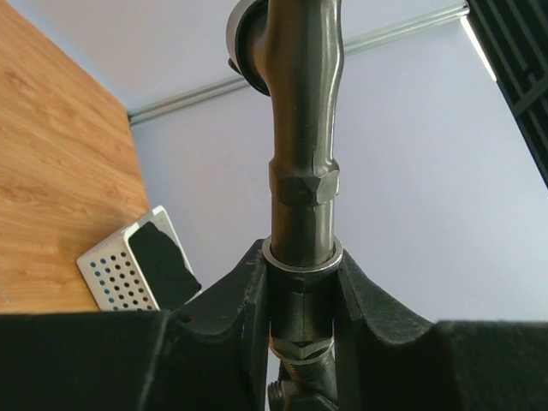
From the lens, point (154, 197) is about 0.979 meters away.
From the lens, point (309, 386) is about 0.138 meters away.
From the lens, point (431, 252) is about 0.852 meters away.
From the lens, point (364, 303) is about 0.087 meters away.
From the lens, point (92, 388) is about 0.032 meters away.
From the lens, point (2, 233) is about 0.443 meters away.
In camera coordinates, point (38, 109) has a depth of 0.593 meters.
